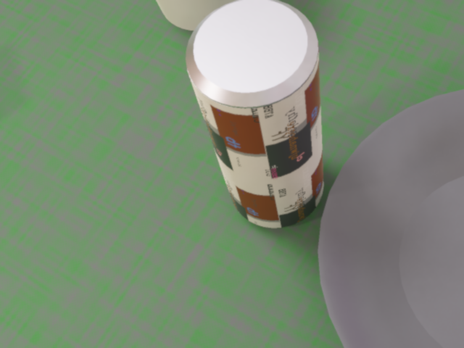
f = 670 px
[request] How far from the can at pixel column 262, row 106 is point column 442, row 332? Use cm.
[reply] ~15.8 cm
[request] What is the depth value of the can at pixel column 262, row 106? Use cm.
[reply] ~25.5 cm
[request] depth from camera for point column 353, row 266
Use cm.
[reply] ~33.9 cm
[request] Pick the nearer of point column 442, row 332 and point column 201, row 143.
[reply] point column 442, row 332
